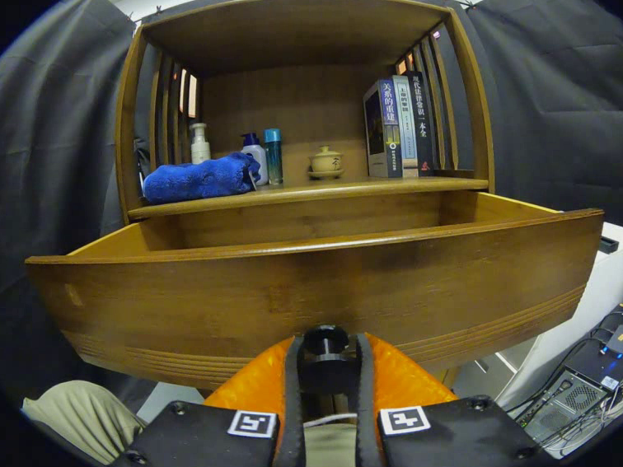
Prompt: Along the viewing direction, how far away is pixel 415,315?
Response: Maybe 155 mm.

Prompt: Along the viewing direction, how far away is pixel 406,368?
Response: Maybe 101 mm.

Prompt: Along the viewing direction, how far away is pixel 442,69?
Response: Maybe 402 mm.

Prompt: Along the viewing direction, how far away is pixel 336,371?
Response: Maybe 114 mm.

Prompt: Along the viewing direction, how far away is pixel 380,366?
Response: Maybe 107 mm.

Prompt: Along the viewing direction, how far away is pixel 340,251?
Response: Maybe 141 mm.

